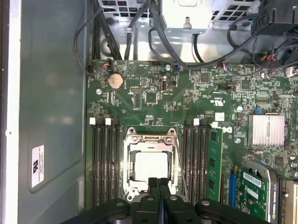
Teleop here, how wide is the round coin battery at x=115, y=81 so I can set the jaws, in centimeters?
2.1 centimeters

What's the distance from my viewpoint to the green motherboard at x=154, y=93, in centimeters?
25.5 centimeters

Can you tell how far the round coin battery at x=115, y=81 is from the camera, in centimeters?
24.8 centimeters

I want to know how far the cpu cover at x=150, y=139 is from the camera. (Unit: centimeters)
25.0 centimeters

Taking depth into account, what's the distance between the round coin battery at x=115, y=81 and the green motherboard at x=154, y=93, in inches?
2.2 inches

